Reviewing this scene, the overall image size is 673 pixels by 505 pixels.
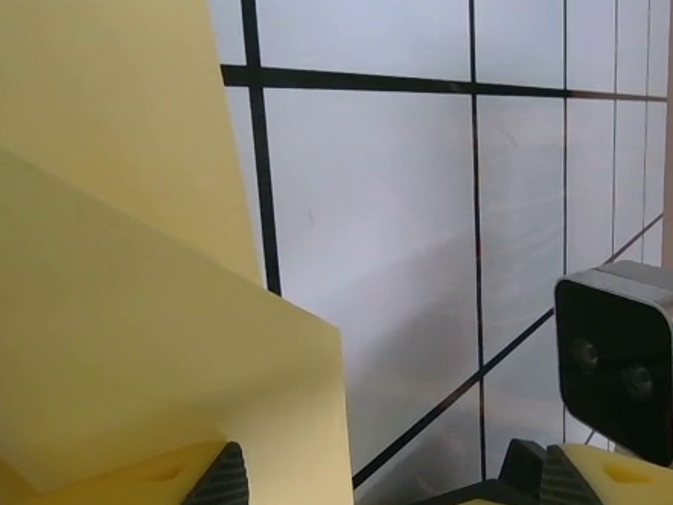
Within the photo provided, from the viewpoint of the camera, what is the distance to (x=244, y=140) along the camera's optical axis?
11.9cm

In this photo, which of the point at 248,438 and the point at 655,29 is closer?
the point at 248,438

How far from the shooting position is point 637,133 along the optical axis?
408 mm

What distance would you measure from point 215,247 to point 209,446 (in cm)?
3.3

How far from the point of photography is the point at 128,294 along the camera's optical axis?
3.41 inches

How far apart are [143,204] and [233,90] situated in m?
0.034

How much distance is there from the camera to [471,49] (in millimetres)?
192

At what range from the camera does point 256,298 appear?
10.6cm

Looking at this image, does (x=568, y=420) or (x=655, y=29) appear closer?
(x=568, y=420)

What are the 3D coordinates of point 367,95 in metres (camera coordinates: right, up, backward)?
(0.008, 0.039, -0.149)

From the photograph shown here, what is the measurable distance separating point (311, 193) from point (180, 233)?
43 millimetres

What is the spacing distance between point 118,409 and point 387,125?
3.94 inches

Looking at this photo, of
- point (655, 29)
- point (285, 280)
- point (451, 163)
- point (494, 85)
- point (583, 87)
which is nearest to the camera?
point (285, 280)

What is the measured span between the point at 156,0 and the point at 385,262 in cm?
8.8

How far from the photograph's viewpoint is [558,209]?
10.79 inches

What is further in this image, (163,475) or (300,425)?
(300,425)

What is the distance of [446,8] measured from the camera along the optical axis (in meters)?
0.177

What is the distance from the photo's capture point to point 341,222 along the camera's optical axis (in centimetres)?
14.4

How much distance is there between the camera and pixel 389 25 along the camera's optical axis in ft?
0.507

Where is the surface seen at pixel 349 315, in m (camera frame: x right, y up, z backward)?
(0.003, -0.016, -0.149)

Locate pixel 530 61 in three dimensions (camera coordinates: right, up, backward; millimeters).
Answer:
(78, 77, -235)

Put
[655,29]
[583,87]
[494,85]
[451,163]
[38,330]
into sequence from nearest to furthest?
[38,330], [451,163], [494,85], [583,87], [655,29]

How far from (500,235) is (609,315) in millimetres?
74
